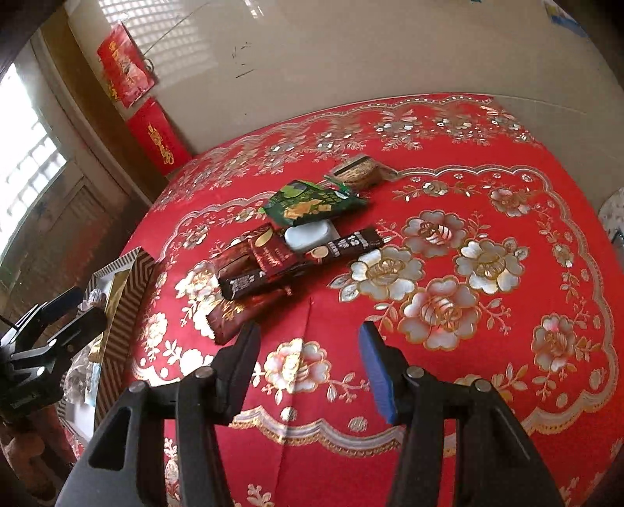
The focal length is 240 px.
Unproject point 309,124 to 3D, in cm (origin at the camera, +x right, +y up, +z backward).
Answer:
(0.0, 28.5, -43.7)

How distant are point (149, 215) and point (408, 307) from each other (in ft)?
1.903

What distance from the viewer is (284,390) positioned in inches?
6.26

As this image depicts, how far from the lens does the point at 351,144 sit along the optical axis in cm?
32.4

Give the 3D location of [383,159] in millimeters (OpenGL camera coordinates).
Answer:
(95, 133, -279)

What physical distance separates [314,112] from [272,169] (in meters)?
0.245

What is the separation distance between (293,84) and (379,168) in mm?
371

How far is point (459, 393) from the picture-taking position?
6.0cm

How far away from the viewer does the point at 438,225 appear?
0.637 feet

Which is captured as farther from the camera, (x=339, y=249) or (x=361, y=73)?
(x=361, y=73)

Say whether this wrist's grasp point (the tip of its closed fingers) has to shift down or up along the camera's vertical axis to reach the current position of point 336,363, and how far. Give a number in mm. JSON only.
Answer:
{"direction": "down", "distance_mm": 35}

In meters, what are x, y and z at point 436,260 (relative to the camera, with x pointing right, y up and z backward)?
(0.103, 0.002, -0.176)

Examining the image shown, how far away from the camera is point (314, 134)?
0.395m

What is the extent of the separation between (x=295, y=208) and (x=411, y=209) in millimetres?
113

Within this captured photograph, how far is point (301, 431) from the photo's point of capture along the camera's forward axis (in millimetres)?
137

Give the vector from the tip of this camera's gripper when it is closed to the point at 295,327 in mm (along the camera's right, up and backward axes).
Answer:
(-12, -15, -59)

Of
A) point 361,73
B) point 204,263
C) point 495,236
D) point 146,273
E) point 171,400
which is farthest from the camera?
point 361,73

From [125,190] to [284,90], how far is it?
0.602 metres

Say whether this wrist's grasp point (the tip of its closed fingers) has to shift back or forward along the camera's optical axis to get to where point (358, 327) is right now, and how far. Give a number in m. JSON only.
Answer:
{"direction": "forward", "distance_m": 0.041}

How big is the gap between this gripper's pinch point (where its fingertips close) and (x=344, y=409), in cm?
6.6

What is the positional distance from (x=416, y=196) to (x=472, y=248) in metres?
0.083

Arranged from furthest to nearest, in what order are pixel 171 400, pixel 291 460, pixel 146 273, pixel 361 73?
pixel 361 73
pixel 146 273
pixel 291 460
pixel 171 400

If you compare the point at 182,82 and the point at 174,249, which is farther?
the point at 182,82

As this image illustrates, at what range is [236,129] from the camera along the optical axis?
549mm

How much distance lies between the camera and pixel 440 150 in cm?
25.4

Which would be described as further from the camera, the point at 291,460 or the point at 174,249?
the point at 174,249

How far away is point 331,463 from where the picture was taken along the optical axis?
11.7cm
